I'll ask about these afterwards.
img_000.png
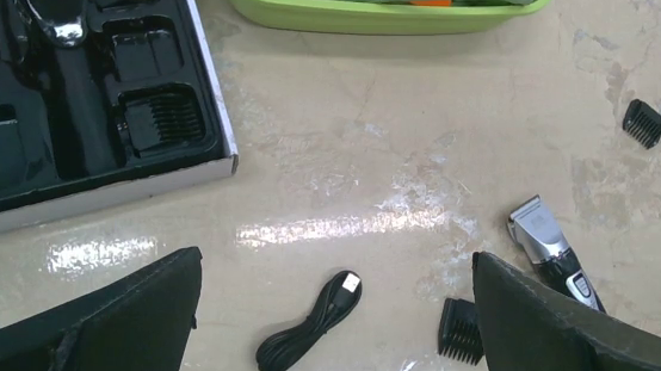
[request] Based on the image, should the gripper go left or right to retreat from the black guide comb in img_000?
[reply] left
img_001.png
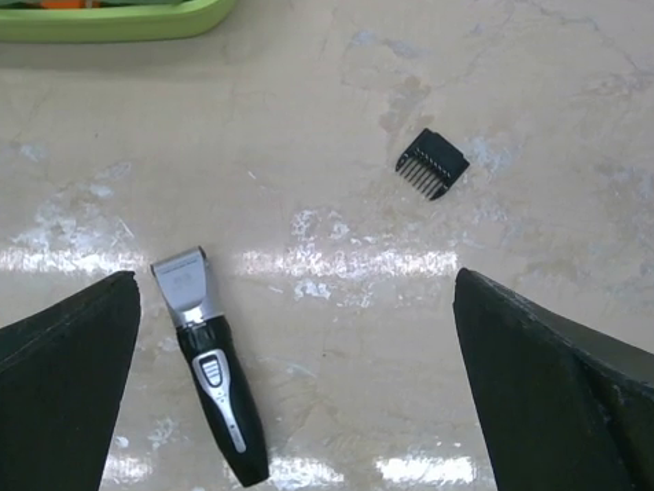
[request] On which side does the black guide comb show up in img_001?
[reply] right
